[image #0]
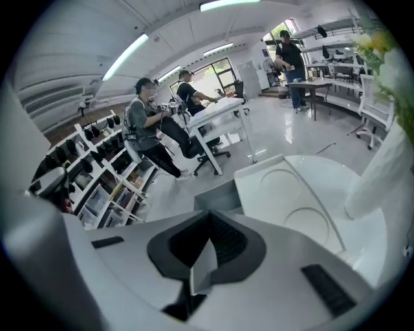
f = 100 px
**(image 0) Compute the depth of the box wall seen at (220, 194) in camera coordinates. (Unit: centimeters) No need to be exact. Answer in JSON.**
{"result_cm": 28}

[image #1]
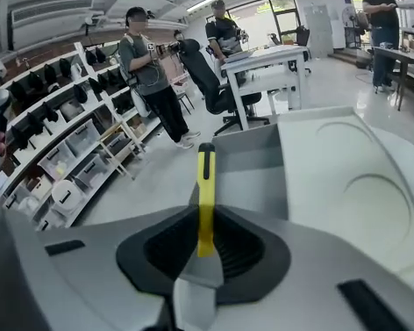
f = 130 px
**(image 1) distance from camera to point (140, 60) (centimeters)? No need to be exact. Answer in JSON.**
{"result_cm": 85}

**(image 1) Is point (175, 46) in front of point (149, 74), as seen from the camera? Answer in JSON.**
{"result": true}

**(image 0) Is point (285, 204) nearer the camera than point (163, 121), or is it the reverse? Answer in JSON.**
{"result": "point (285, 204)"}

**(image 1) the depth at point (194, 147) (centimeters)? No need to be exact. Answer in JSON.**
{"result_cm": 160}

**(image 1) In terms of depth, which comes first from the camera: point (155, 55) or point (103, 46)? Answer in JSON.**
{"result": "point (155, 55)"}

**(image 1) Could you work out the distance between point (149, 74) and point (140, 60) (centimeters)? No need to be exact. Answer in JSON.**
{"result_cm": 18}

